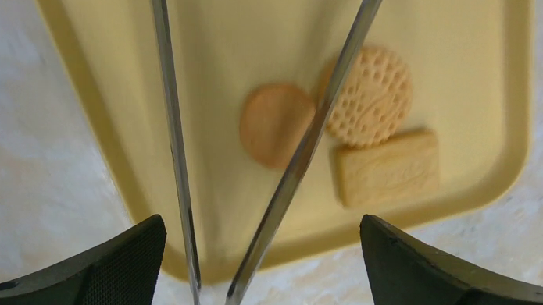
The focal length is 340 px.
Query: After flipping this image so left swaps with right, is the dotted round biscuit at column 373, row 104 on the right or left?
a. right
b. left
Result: b
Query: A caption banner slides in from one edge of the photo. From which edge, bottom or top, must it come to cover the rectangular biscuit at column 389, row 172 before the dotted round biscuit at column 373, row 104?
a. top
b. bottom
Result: b
